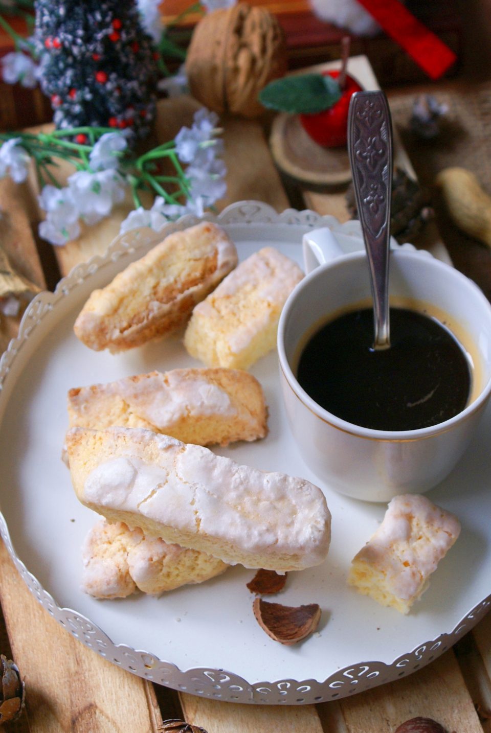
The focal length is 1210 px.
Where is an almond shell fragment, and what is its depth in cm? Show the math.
Location: (286, 620)
Endpoints: (254, 616), (317, 624)
Apparent size = √((317 - 254)² + (624 - 616)²) = 64 px
Physical size ≈ 2.0 cm
Depth = focal length × physical size / apparent size = 1210 × 2.0 / 64 = 37.8 cm
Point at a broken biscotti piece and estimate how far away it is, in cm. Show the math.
Location: (200, 498)
Endpoints: (68, 454), (328, 542)
Apparent size = √((328 - 68)² + (542 - 454)²) = 274 px
Physical size ≈ 8.5 cm
Depth = focal length × physical size / apparent size = 1210 × 8.5 / 274 = 37.5 cm
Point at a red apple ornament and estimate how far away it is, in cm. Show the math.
Location: (332, 116)
Endpoints: (318, 143), (351, 76)
Apparent size = √((351 - 318)² + (143 - 76)²) = 75 px
Physical size ≈ 3.2 cm
Depth = focal length × physical size / apparent size = 1210 × 3.2 / 75 = 51.6 cm
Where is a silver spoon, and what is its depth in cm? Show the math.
Location: (374, 195)
Endpoints: (365, 91), (383, 346)
Apparent size = √((383 - 365)² + (346 - 91)²) = 256 px
Physical size ≈ 8.4 cm
Depth = focal length × physical size / apparent size = 1210 × 8.4 / 256 = 39.7 cm
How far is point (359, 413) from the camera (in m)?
0.392
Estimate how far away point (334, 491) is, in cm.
41.1
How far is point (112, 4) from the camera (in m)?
0.475
